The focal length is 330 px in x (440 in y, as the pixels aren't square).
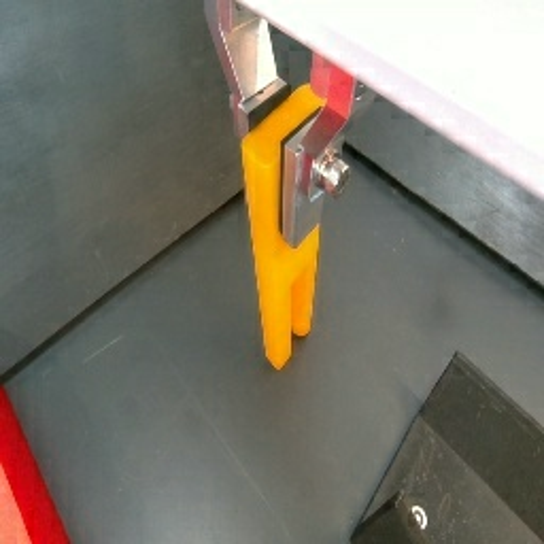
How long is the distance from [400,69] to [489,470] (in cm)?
21.2

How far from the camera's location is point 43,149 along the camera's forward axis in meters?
0.231

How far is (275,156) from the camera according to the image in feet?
0.382

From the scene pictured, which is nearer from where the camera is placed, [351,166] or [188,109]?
[188,109]

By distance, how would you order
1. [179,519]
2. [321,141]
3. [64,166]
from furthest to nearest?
1. [64,166]
2. [179,519]
3. [321,141]

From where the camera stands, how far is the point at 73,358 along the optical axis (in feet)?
0.779

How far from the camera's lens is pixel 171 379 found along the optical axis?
0.765ft

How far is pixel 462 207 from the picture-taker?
30.3 centimetres

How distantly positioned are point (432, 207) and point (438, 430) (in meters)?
0.170

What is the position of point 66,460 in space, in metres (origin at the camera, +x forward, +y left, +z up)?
(0.205, 0.124, -0.088)

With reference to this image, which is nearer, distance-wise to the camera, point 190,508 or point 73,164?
point 190,508

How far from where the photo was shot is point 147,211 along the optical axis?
0.271 metres

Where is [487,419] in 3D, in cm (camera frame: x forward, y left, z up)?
(20.1, -13.6, -6.8)

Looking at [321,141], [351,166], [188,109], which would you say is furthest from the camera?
[351,166]

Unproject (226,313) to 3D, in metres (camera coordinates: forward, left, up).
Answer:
(0.261, 0.031, -0.024)

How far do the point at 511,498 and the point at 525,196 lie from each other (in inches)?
7.43

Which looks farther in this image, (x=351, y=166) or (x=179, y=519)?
(x=351, y=166)

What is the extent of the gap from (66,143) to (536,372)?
1.214ft

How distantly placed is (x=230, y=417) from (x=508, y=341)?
221 mm

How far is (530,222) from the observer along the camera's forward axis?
0.279m

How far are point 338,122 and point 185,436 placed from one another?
17.7 cm

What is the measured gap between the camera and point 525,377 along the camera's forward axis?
244 millimetres

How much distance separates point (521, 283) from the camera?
28.7cm
